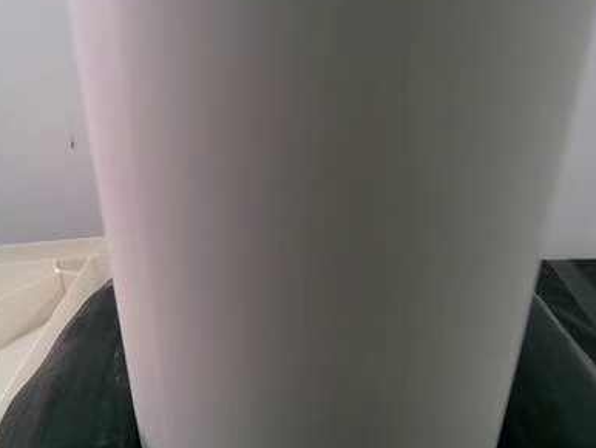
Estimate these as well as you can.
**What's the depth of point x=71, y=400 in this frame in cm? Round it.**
6 centimeters.

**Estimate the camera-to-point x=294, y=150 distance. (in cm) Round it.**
Looks like 5 centimeters.

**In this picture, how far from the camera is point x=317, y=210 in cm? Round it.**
5 centimeters or so.

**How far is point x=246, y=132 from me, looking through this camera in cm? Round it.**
The depth is 5 centimeters.

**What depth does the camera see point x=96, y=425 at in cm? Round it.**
I'd estimate 6 centimeters.

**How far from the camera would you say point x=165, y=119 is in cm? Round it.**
It's about 5 centimeters away.

